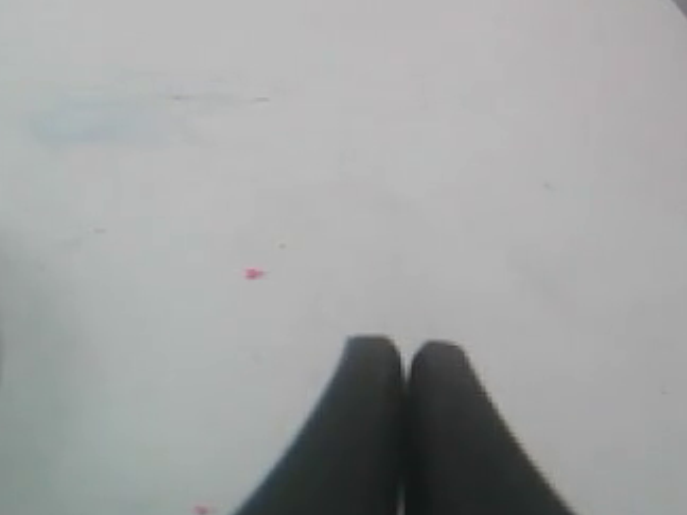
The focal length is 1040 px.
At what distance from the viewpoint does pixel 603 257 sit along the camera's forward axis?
392 millimetres

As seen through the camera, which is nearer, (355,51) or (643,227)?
(643,227)

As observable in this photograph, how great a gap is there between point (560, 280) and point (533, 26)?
201mm

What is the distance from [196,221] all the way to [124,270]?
0.118 feet

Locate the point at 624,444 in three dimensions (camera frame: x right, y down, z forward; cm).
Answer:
(8.6, 5.7, 32.5)

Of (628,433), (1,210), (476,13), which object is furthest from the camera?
(476,13)

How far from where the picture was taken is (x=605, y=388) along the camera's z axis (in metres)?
0.343

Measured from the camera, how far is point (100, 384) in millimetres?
353

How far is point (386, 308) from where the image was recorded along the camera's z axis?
111 mm

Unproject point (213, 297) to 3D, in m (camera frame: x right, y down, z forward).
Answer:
(-0.047, 0.014, 0.383)

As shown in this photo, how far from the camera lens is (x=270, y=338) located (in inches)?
14.41

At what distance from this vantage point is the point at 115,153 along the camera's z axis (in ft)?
1.489

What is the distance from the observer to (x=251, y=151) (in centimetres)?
45.1

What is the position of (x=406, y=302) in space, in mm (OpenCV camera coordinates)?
(7, 5, 113)

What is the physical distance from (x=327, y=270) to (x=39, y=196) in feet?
0.416

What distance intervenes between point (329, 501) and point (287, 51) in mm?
456

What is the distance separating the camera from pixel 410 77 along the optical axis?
0.497m

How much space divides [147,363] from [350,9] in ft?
0.876

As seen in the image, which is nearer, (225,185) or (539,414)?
(539,414)

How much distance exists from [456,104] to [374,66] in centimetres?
5.3

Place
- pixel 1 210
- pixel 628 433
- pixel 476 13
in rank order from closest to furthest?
pixel 628 433
pixel 1 210
pixel 476 13

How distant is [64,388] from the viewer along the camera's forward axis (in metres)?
0.352

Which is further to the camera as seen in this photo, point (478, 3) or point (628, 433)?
point (478, 3)
